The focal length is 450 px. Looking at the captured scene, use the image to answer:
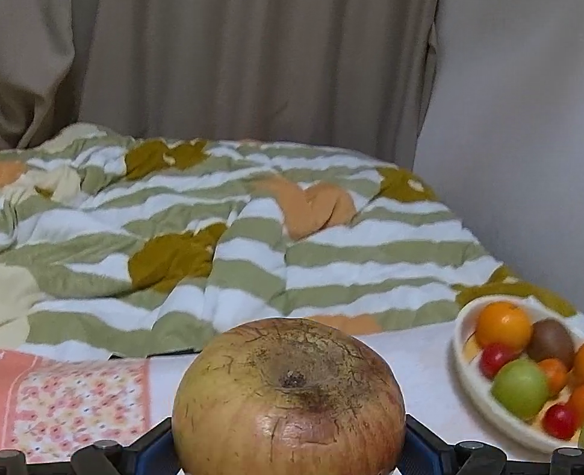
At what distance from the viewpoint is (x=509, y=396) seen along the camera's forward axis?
32.3cm

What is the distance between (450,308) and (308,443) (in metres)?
0.622

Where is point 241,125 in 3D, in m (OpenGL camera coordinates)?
(-0.157, 0.362, -1.406)

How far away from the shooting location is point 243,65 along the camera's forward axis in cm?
130.4

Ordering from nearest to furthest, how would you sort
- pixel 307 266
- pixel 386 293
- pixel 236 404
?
pixel 236 404 < pixel 386 293 < pixel 307 266

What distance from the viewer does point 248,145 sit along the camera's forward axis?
127.0 cm

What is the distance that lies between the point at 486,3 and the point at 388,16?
1.096 ft

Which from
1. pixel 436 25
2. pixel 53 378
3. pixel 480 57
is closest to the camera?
pixel 53 378

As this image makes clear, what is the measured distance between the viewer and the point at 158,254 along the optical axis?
0.746m

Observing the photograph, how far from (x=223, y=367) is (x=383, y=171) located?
1.161 metres

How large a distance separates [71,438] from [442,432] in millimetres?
286

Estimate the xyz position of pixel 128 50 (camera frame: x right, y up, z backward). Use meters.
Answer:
(-0.460, 0.558, -1.166)

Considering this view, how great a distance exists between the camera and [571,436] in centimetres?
31.1

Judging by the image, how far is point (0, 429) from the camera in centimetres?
25.6

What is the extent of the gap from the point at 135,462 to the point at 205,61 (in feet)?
4.382

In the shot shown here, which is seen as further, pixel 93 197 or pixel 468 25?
pixel 468 25

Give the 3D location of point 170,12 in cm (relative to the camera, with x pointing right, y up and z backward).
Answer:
(-34.1, 66.8, -116.1)

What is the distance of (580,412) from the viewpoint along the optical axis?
0.327m

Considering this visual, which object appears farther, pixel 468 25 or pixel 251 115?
pixel 251 115

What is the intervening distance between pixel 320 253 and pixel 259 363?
761 millimetres

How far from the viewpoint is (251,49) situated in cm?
126.6

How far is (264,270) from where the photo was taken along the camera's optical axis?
28.43 inches

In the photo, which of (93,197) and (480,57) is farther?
(480,57)
